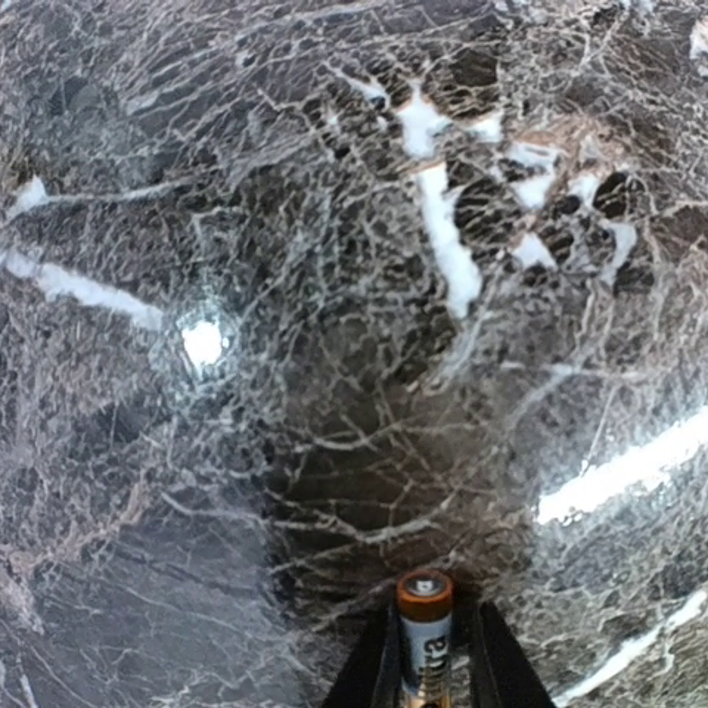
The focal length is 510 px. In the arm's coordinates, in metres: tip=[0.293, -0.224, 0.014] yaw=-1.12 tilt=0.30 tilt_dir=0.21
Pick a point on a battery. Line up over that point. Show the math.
Battery: at (425, 590)
Going straight down, the gripper lands at: (436, 624)
Error right in the image ~ -0.002 m
Error up in the image ~ 0.011 m
Image right, in the arm's axes = (cos(yaw), sin(yaw)) = (cos(-1.12), sin(-1.12)) = (0.436, -0.900)
Image up, in the arm's axes = (-sin(yaw), cos(yaw)) = (0.900, 0.436)
Move = error right * image right + error up * image up = -0.002 * (0.436, -0.900) + 0.011 * (0.900, 0.436) = (0.009, 0.007) m
Target = tip + move = (0.293, -0.224) + (0.009, 0.007) = (0.302, -0.217) m
Length of the move = sqrt(0.009**2 + 0.007**2) = 0.011 m
Lined up to begin with (within 0.02 m)? 0.011 < 0.02, so yes
